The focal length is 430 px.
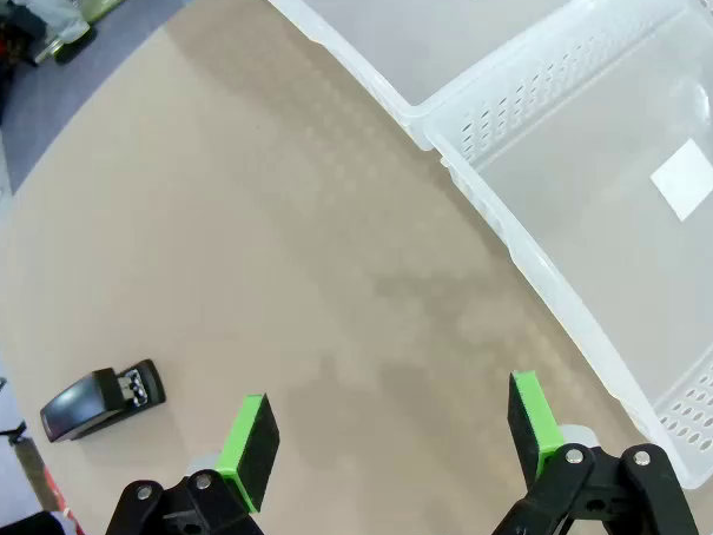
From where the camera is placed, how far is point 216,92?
11.52 inches

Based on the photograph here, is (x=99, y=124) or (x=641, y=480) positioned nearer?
(x=641, y=480)

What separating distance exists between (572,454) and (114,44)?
7.189 feet

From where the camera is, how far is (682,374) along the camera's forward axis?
200 mm

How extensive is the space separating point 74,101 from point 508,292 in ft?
6.915

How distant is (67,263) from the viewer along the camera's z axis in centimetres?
31.0

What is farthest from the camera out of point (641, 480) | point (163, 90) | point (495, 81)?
point (163, 90)

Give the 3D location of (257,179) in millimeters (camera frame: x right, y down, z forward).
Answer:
(-66, -58, 275)

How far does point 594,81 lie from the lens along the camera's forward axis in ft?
0.758

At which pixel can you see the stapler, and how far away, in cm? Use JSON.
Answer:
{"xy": [100, 401], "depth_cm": 22.6}

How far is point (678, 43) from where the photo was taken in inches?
8.56

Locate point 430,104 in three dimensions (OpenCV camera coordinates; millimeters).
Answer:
(33, -72, 177)

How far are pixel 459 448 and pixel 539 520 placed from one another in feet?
0.555

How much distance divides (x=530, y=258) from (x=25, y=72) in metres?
2.822

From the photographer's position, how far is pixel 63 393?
24.0cm

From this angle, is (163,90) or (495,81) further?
(163,90)

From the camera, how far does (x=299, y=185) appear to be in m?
0.268

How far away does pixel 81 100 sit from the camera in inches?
62.09
